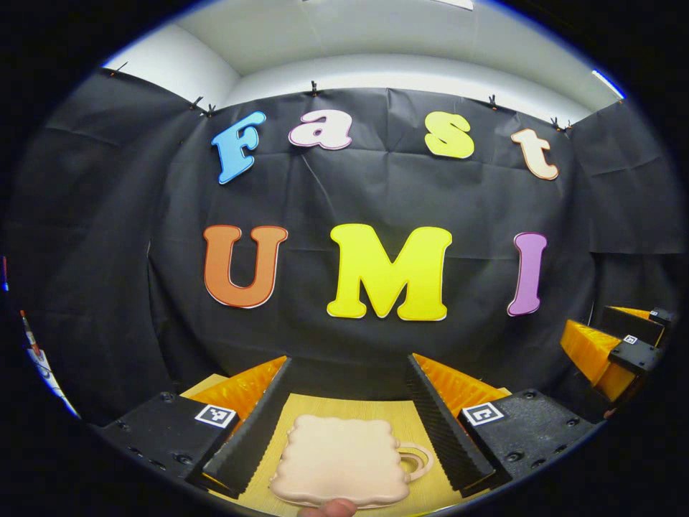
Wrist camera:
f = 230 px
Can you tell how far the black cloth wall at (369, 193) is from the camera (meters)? 0.646 m
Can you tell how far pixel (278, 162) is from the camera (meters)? 0.676 m
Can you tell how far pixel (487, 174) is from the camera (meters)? 0.625 m
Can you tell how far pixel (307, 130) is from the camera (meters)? 0.672 m
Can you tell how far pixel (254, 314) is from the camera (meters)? 0.654 m
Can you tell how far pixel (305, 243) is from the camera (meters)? 0.655 m
